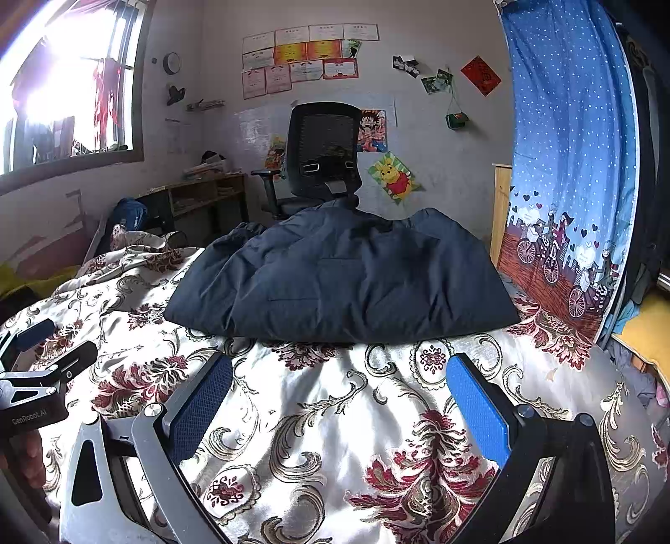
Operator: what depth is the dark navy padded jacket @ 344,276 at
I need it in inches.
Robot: Looks like 13.5 inches.
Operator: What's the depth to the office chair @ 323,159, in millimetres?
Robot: Estimated at 1142 millimetres.
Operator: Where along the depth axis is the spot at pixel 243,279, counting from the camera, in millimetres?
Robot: The depth is 371 millimetres.
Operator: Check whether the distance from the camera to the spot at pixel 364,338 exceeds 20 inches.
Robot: no
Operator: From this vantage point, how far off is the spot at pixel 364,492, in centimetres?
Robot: Roughly 18.4 centimetres from the viewpoint.
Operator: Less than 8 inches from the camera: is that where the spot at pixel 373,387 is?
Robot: no
